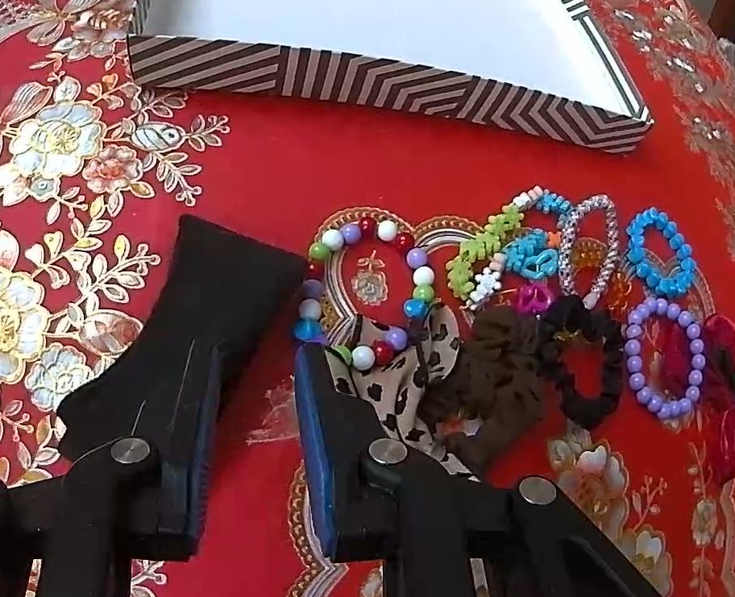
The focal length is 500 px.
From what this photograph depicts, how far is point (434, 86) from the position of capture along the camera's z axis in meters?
0.246

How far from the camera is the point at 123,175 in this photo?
0.684ft

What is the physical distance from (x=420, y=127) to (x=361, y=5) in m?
0.114

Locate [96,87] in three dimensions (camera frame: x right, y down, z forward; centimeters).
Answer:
(-14.4, -11.5, 22.3)

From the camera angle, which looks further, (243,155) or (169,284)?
(243,155)

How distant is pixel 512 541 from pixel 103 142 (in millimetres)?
239

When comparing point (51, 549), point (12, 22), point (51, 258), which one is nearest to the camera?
point (51, 549)

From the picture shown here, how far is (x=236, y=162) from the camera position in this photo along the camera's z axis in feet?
0.748

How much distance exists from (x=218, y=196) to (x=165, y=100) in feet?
0.227

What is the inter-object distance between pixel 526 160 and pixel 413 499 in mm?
251

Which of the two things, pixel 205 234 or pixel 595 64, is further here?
pixel 595 64

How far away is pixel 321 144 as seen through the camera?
0.245 metres

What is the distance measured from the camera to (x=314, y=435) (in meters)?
0.092

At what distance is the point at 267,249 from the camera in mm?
187

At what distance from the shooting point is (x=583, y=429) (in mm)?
224

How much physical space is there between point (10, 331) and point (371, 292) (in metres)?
0.158

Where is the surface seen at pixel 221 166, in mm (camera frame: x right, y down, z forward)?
(-69, -63, 225)

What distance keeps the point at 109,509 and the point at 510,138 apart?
11.23 inches

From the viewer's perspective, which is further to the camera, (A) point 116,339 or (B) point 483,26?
(B) point 483,26

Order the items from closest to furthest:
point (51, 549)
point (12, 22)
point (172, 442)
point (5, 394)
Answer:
point (51, 549)
point (172, 442)
point (5, 394)
point (12, 22)

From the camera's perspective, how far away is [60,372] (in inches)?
6.67

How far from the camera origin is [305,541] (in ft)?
0.570

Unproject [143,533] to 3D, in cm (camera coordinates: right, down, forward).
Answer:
(-3.1, 3.7, 6.4)
